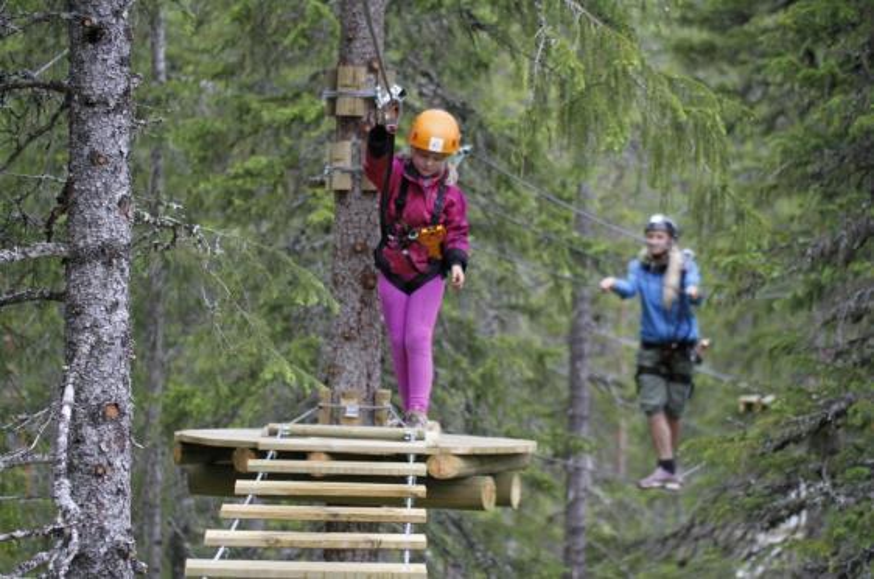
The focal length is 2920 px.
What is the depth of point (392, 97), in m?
16.83
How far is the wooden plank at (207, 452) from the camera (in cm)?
1668.7
